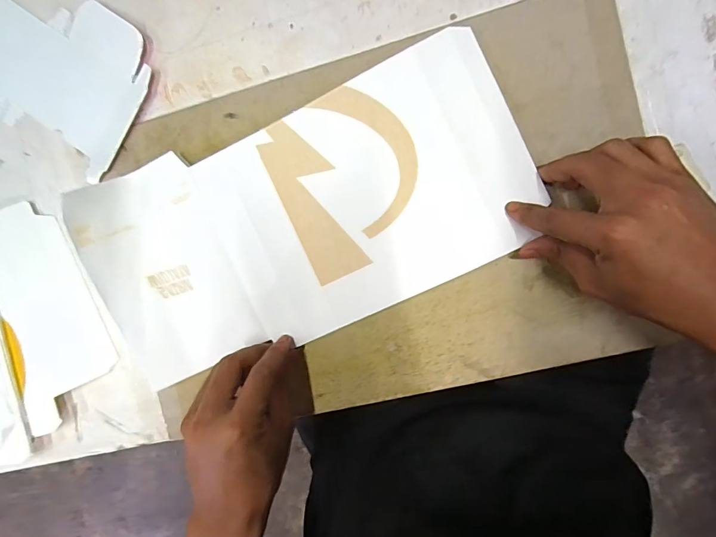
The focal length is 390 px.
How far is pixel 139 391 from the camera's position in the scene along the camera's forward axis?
1.230 ft

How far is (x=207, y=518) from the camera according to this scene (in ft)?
0.943

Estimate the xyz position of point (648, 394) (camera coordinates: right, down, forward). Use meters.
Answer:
(0.738, 0.319, 0.995)

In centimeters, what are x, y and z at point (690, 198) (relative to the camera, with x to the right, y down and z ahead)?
(18.6, -3.9, 21.9)

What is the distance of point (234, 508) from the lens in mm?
280

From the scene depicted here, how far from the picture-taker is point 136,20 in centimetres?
34.1

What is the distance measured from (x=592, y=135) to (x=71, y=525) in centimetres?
177.8

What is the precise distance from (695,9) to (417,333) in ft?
1.066

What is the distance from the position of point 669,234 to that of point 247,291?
0.957 ft

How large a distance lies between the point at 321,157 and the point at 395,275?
0.114m

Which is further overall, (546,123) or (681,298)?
(546,123)

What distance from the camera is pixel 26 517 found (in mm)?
1288

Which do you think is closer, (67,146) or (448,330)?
(448,330)

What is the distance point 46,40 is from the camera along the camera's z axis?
353 millimetres

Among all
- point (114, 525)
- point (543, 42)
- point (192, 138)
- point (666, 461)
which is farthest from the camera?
point (114, 525)

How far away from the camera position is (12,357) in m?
0.365

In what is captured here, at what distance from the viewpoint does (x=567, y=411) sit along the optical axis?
413 mm

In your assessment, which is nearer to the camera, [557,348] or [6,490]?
[557,348]

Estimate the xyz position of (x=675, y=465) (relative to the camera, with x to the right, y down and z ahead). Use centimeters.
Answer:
(79.2, 49.2, 97.6)

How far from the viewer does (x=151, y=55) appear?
1.126 feet

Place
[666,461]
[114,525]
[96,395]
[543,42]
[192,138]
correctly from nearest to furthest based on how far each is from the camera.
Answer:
[543,42] → [192,138] → [96,395] → [666,461] → [114,525]

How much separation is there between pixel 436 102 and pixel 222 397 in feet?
0.900

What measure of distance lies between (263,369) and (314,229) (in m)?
0.118
